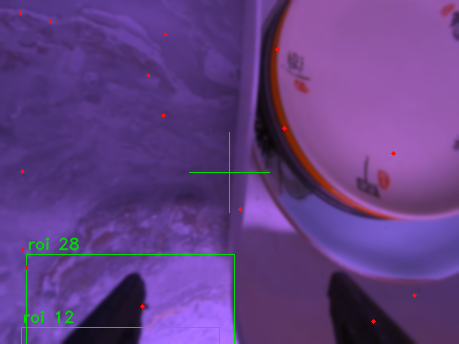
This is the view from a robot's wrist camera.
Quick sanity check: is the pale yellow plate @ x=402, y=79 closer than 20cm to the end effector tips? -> yep
